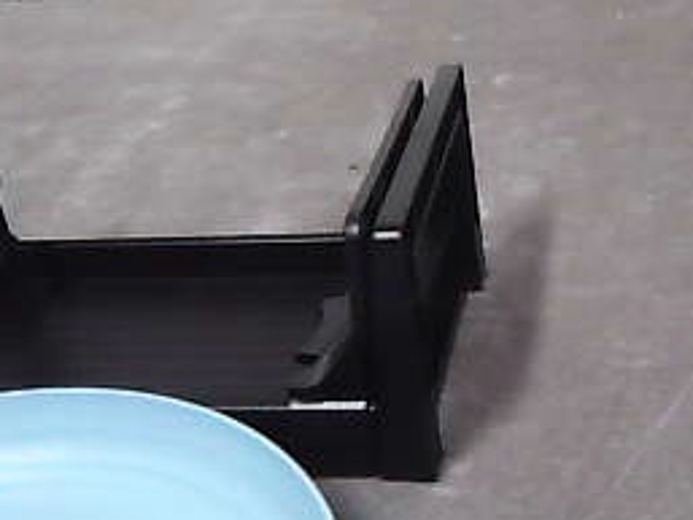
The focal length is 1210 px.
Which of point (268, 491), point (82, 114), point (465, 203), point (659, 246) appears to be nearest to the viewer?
point (268, 491)

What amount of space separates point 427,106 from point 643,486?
134mm

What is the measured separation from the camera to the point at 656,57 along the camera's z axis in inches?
23.46

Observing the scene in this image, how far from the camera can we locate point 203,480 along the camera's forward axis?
33.4 centimetres

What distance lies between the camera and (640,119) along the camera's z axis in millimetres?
534

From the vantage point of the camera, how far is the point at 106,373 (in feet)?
1.332

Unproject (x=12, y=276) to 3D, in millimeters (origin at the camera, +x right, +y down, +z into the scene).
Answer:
(-123, 7, 461)

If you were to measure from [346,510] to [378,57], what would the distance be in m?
0.364

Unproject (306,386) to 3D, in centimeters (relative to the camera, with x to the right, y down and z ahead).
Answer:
(-1.2, 3.6, 34.7)

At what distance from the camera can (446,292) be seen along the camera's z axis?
381 millimetres

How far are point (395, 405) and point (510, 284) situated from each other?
111 millimetres

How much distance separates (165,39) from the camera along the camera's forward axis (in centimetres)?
73.1

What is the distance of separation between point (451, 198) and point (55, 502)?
0.153 metres

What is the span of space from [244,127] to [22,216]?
0.375 feet

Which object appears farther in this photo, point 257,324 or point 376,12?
point 376,12

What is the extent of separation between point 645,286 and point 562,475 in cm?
10.4

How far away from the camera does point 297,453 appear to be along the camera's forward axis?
1.146ft

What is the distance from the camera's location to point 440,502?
1.083 ft

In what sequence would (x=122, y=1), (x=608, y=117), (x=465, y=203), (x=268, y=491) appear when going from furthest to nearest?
1. (x=122, y=1)
2. (x=608, y=117)
3. (x=465, y=203)
4. (x=268, y=491)

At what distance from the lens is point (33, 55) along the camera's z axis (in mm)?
733

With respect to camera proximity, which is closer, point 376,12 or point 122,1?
point 376,12

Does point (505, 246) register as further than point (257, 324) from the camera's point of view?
Yes

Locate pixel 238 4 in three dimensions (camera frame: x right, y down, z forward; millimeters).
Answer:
(-66, -157, 773)
